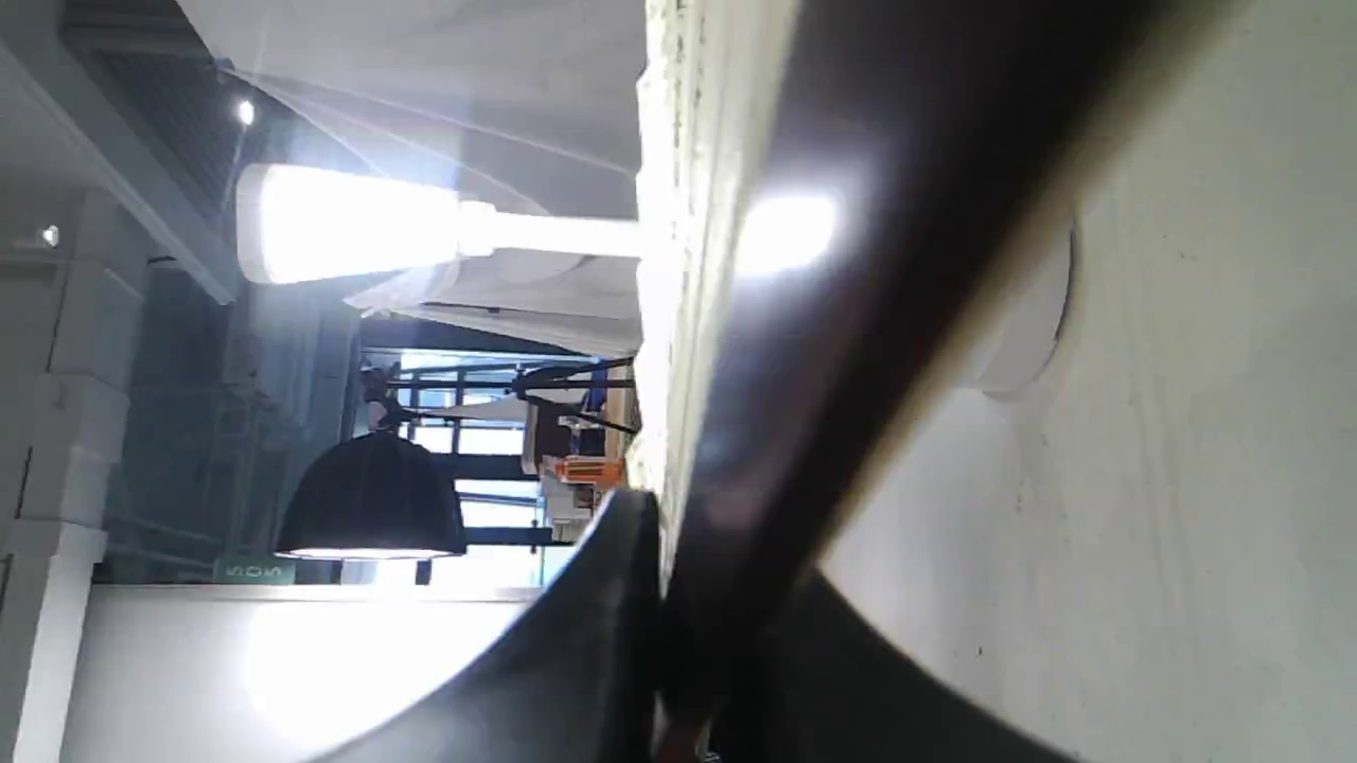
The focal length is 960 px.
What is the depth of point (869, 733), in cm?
6.4
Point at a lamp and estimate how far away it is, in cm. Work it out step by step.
Pixel: (374, 510)
Edges: (294, 495), (456, 495)
Span in pixels = 456 - 294 = 162 px
Physical span ~ 68.4 cm
Depth = focal length * physical span / span in pixels = 960 * 68.4 / 162 = 405.3 cm
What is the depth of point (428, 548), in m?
4.112
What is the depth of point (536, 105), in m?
2.133
